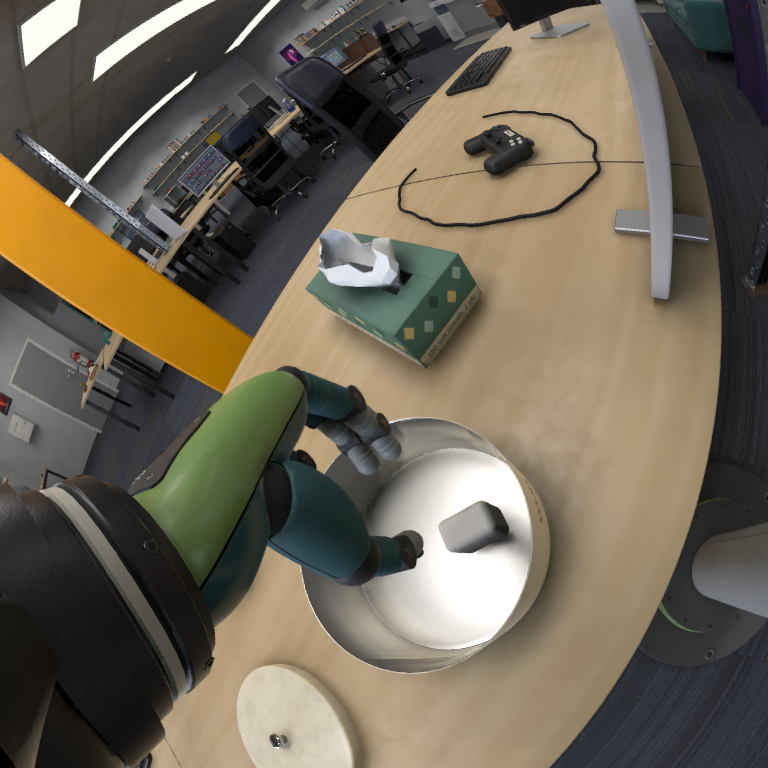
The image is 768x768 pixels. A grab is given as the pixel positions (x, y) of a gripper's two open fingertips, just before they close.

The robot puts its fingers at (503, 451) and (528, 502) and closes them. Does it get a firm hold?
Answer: No

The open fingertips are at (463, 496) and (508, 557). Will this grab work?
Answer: Yes

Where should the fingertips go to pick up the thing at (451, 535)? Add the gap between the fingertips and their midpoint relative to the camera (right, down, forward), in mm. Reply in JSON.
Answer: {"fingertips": [[466, 504], [491, 556]], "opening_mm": 50, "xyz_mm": [77, 119, 262]}

